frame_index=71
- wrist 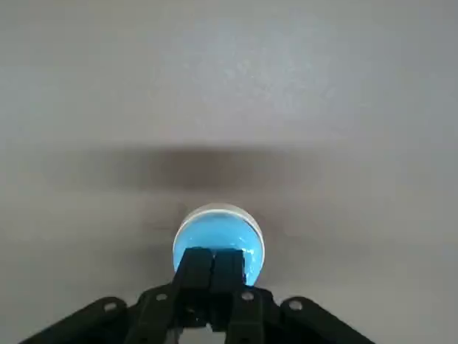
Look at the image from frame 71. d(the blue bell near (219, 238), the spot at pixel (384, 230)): 12 centimetres.
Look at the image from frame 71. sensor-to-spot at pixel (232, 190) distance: 19 centimetres.
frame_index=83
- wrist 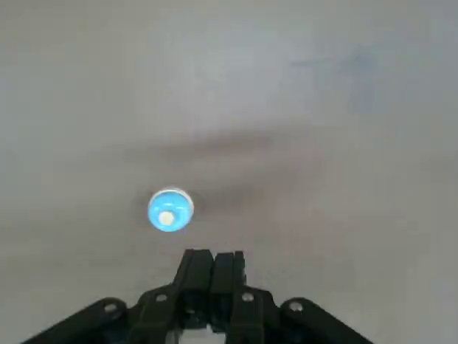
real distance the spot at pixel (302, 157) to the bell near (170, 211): 20 centimetres.
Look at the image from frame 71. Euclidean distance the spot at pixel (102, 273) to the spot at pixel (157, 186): 8 centimetres.
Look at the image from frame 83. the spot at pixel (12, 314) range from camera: 47 centimetres.
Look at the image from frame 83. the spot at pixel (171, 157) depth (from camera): 41 centimetres.
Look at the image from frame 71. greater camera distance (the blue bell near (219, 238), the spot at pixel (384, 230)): The spot at pixel (384, 230).
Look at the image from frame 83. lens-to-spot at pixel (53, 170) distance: 41 centimetres.
